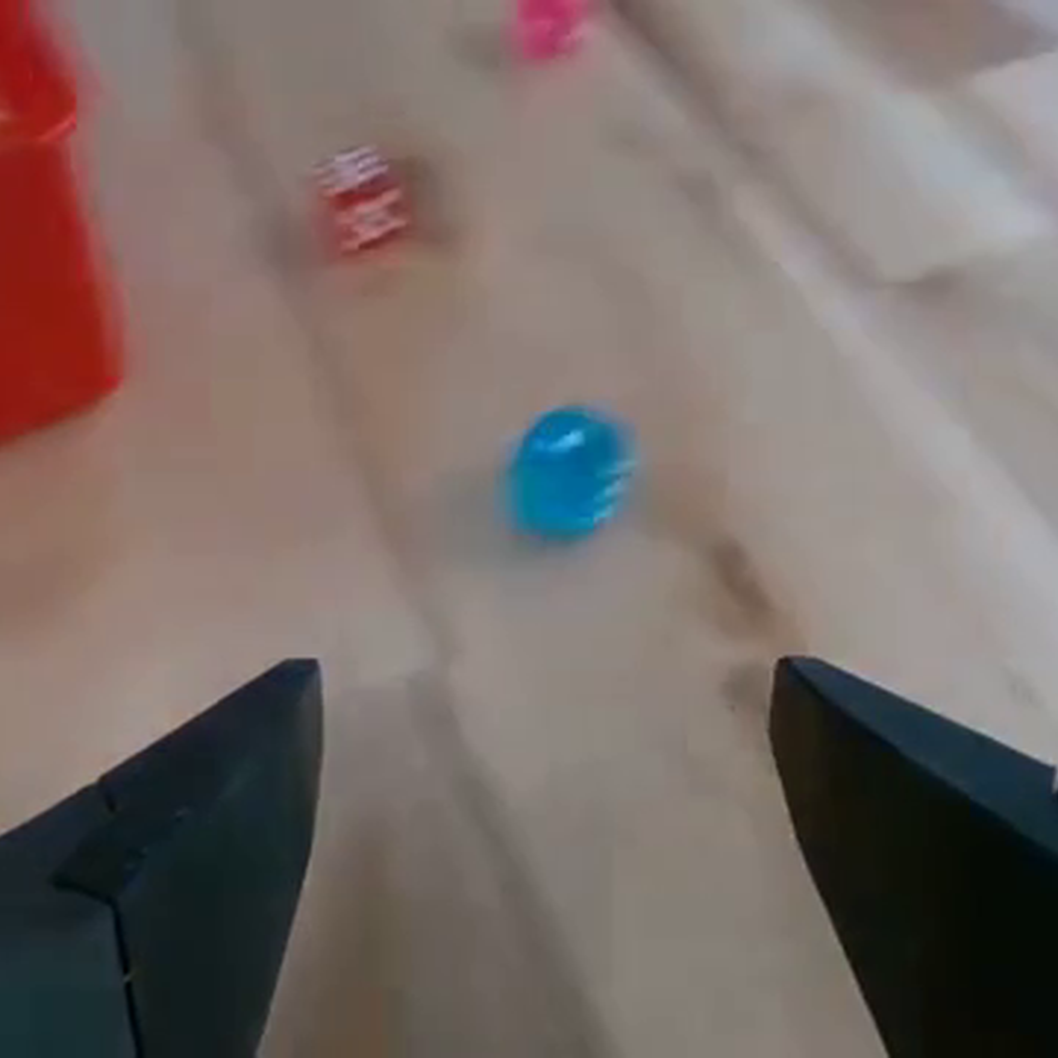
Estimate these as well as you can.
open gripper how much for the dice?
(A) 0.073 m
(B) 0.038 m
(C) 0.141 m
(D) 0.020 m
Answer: (D) 0.020 m
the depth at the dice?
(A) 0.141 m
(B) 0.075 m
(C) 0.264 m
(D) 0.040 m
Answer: (A) 0.141 m
